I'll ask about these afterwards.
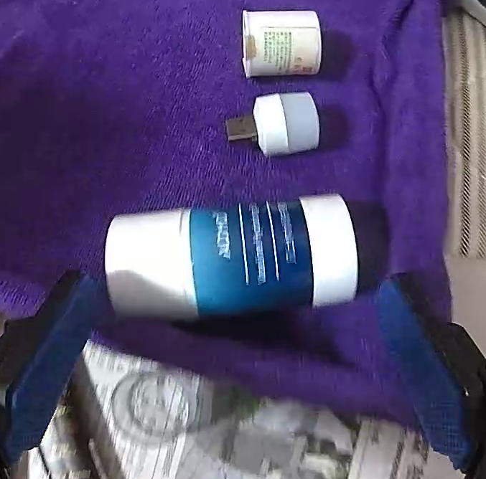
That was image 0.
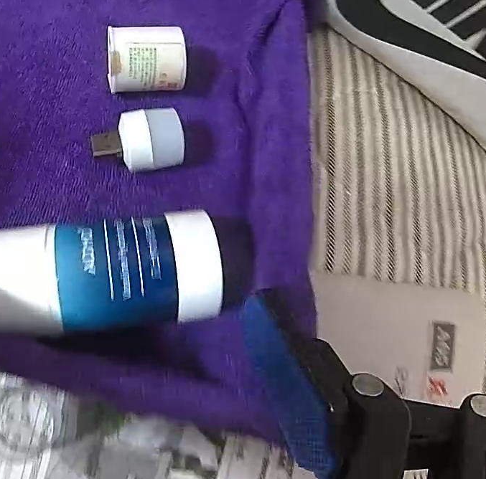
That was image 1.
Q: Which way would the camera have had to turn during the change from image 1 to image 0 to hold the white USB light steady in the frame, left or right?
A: right
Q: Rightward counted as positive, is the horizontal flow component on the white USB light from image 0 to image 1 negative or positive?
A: negative
